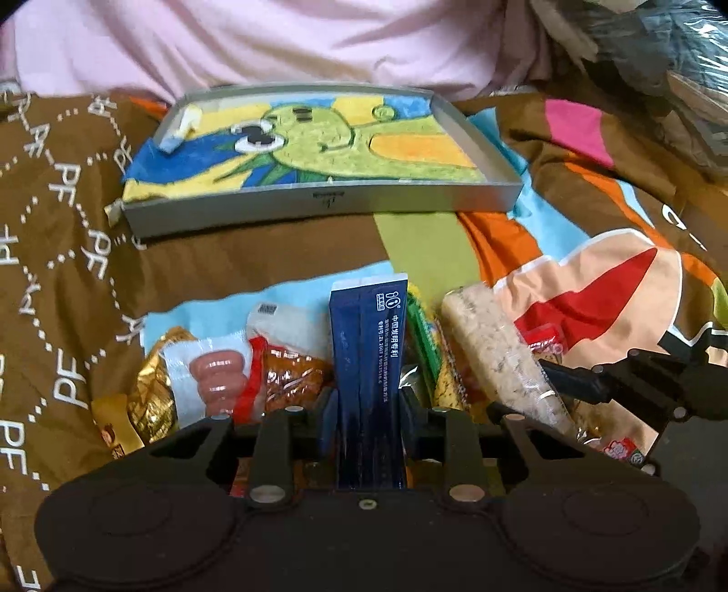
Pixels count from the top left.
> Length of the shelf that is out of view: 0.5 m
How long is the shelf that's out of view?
The shelf is 0.5 m long.
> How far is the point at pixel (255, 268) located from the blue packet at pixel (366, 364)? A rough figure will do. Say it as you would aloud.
thirteen centimetres
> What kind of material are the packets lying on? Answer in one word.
Fabric
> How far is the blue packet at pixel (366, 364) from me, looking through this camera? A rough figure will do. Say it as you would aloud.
sixteen centimetres
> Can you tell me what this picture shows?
A black gripper is at a blue packet among a pile of assorted wrapped items on a colourful patterned cloth, with a shallow tray behind them.
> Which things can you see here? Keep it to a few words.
Blue packet, assorted wrapped packets, cartoon-decorated tray, patterned cloth, black gripper
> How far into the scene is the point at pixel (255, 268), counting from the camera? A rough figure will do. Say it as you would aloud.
twenty-four centimetres
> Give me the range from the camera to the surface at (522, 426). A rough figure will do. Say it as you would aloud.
nine centimetres
